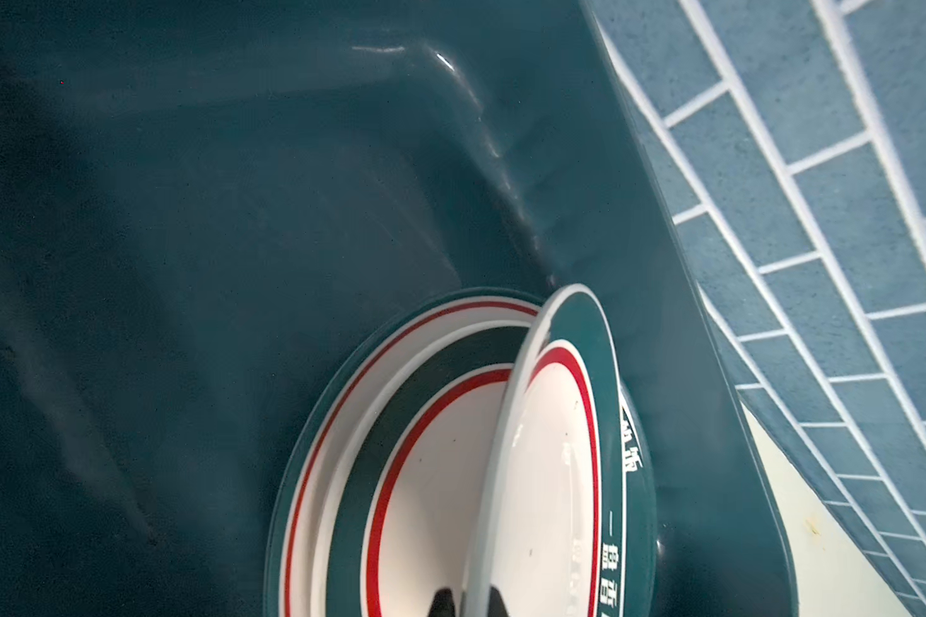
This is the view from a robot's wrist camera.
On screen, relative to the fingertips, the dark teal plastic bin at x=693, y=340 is higher.
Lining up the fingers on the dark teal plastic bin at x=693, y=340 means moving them 11.5 cm right and 0.3 cm up.
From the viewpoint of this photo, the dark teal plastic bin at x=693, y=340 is 20.7 cm away.
